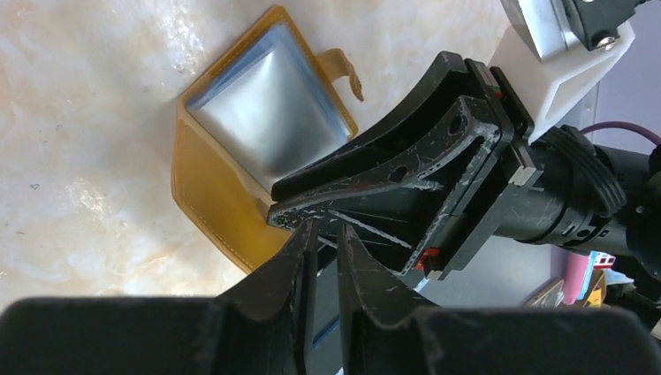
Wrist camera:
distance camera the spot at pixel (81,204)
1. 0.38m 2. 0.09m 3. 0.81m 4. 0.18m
4.
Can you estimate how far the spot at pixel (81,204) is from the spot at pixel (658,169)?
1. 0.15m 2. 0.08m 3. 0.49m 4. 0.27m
4.
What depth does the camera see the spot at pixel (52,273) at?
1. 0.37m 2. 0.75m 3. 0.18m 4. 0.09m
3.
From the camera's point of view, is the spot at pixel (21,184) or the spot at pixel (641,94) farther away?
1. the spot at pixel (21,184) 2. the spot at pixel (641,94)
2.
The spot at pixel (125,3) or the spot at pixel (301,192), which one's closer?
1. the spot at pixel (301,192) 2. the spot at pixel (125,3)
2.
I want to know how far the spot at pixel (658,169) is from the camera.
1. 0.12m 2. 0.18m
2.
